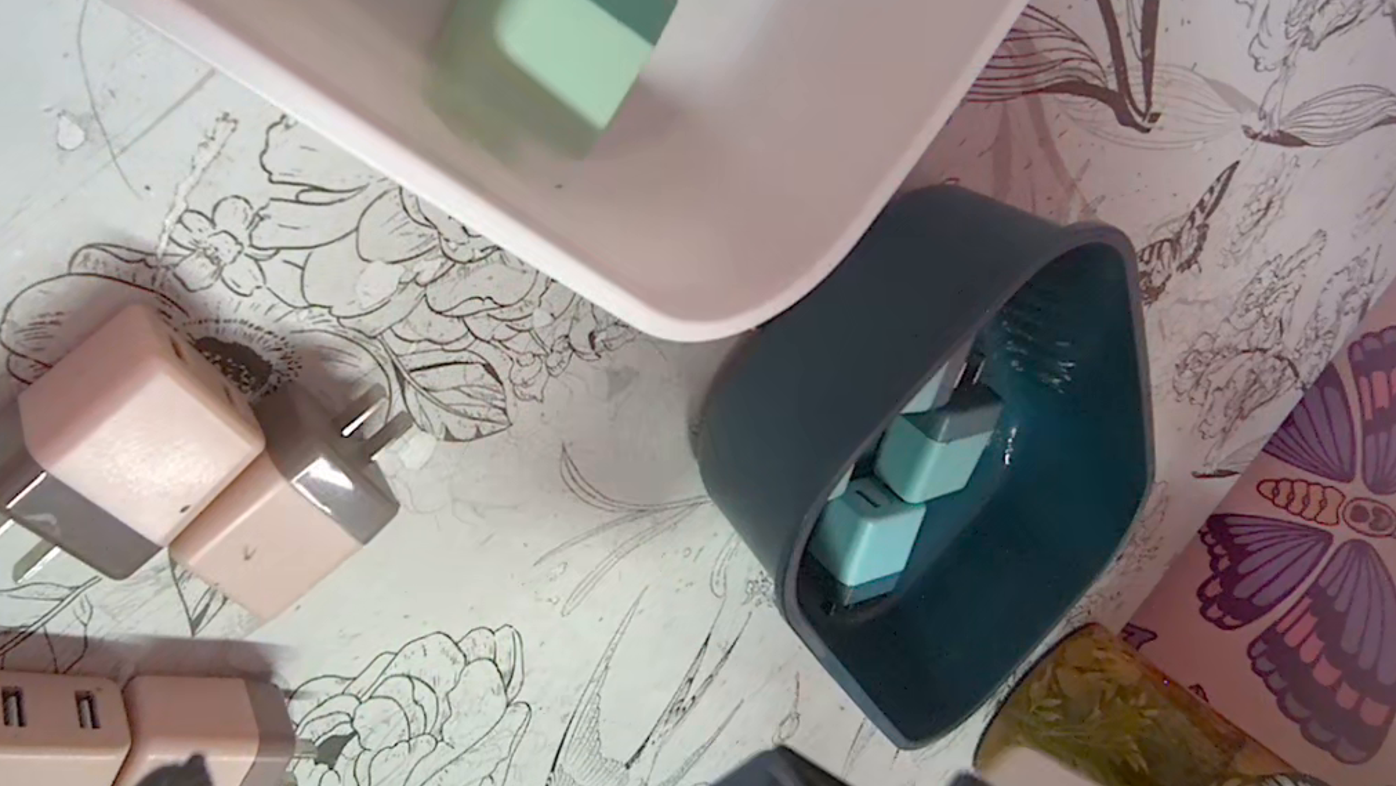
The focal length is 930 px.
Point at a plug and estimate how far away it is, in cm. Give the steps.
Location: (124, 434)
Edges: (23, 391), (170, 541)
Apparent span = sqrt((170 - 23)^2 + (541 - 391)^2) = 210 px
True span ≈ 4.4 cm
Distance = focal length * true span / apparent span = 930 * 4.4 / 210 = 19.5 cm
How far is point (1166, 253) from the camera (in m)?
0.480
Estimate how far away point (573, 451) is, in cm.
31.3
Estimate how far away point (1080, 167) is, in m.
0.400
